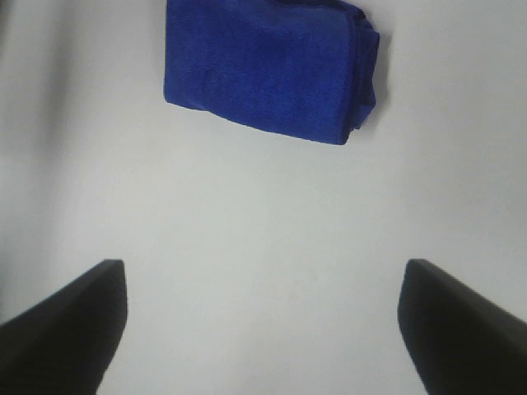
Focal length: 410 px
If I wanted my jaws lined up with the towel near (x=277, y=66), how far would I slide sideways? Right 0.5 inches
